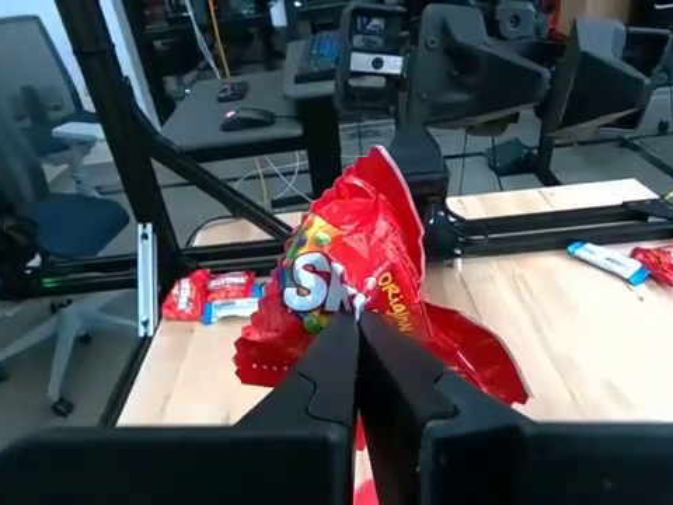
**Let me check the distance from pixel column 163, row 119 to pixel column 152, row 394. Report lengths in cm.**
A string stretched from pixel column 163, row 119 to pixel column 152, row 394 would measure 335cm.

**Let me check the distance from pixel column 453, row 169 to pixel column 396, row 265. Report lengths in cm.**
A string stretched from pixel column 453, row 169 to pixel column 396, row 265 would measure 287cm.

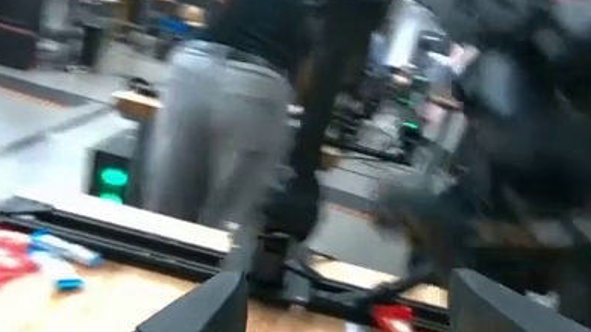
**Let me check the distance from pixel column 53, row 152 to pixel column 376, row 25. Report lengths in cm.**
A string stretched from pixel column 53, row 152 to pixel column 376, row 25 would measure 339cm.

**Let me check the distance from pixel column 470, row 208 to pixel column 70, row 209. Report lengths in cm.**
A string stretched from pixel column 470, row 208 to pixel column 70, row 209 would measure 64cm.

